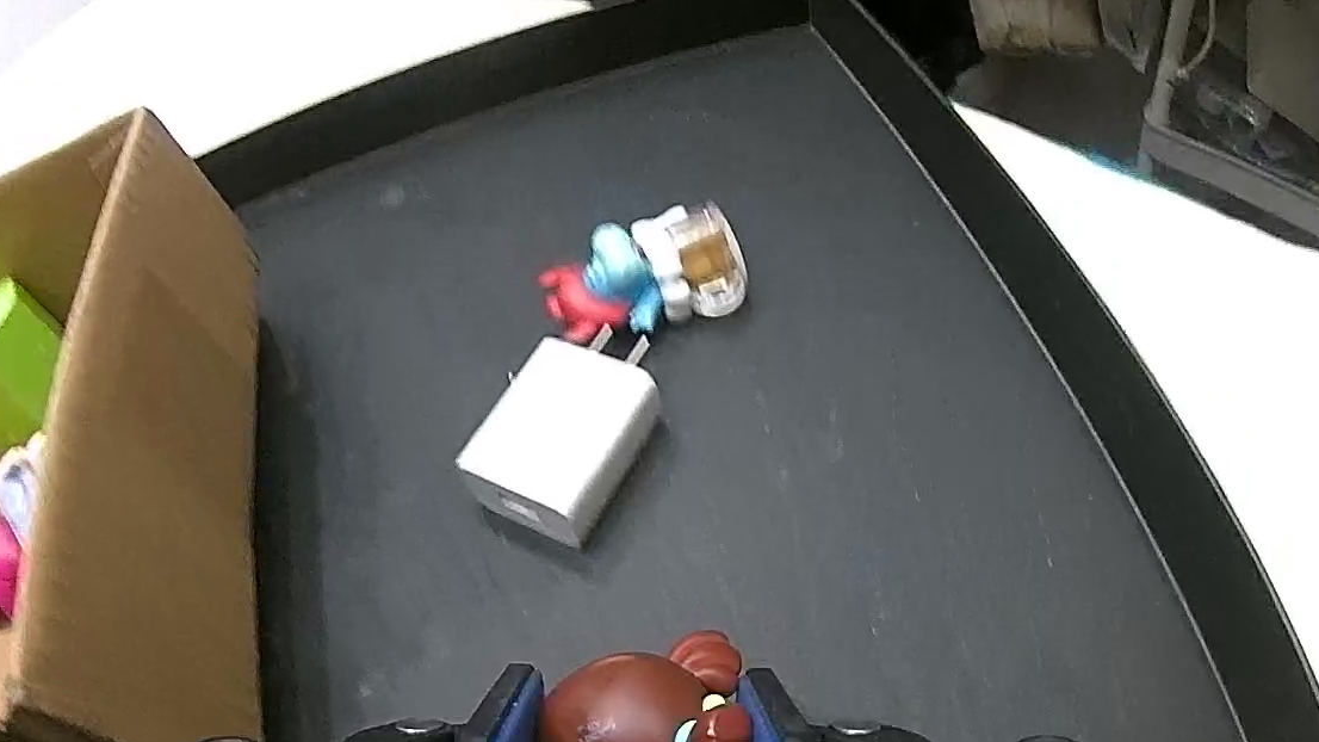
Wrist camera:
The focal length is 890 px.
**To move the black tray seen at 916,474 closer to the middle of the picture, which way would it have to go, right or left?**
left

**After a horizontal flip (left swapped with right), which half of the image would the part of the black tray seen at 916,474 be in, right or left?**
left

